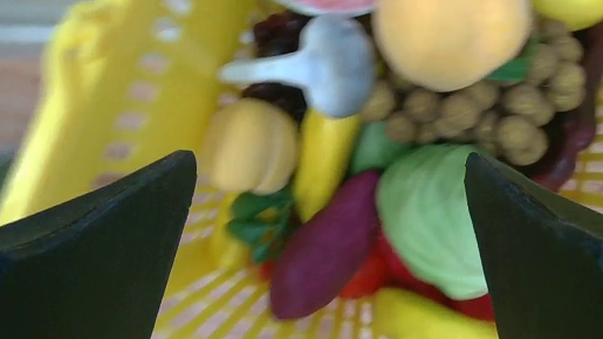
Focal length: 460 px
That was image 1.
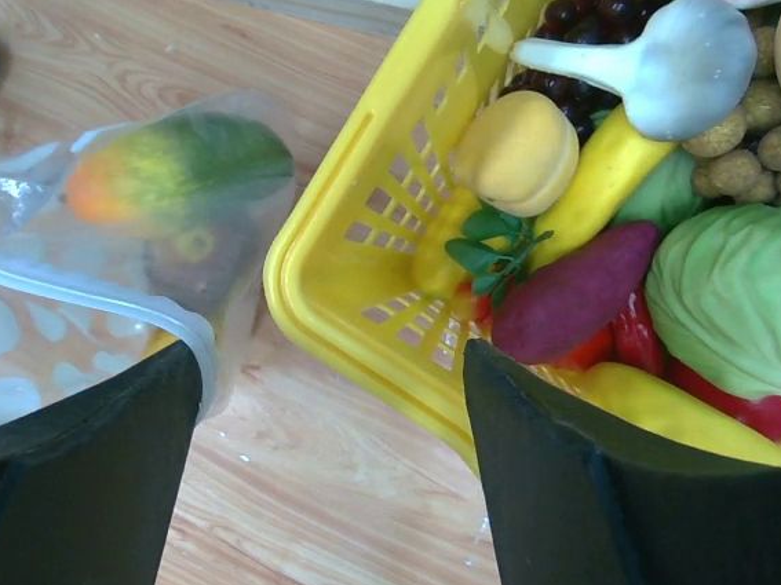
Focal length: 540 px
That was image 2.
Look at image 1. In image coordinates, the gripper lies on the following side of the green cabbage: left.
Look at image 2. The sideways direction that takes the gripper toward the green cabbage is right.
